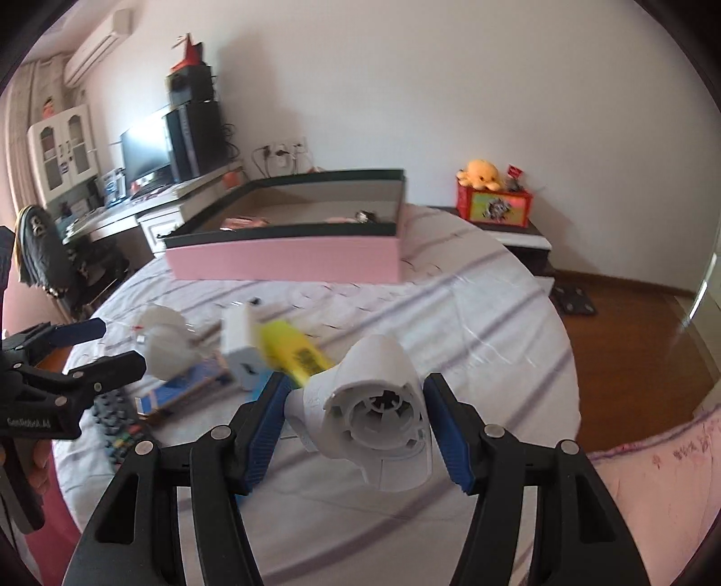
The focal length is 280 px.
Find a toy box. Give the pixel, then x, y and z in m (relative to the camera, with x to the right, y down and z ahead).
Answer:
(494,205), at (0.600, -0.445, 1.037)

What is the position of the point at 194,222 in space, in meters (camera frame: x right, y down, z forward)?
(-0.224, -0.119, 0.327)

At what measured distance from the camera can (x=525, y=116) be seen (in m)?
0.897

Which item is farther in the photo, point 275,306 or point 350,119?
point 350,119

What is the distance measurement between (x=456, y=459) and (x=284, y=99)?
1488mm

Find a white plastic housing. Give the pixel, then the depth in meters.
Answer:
(381,401), 0.098 meters

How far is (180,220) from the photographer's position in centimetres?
92.3

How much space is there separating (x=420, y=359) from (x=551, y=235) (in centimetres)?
157.2

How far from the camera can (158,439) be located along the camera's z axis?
138 mm

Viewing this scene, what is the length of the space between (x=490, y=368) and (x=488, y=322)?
4.5 centimetres

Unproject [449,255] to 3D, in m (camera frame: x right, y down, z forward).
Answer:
(0.100, -0.057, 0.281)

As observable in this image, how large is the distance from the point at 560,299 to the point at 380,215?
1.410m

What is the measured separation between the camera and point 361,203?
42.8 centimetres

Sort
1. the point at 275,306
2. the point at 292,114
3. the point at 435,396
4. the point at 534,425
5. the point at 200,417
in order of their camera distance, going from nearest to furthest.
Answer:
the point at 435,396
the point at 534,425
the point at 200,417
the point at 275,306
the point at 292,114

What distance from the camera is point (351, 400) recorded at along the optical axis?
9.0 centimetres

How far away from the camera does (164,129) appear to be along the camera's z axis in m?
0.847

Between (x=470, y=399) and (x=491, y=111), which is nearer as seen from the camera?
(x=470, y=399)

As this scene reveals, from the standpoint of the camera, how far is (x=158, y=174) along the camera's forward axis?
1250 mm

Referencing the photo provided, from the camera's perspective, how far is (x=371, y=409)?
3.84 inches
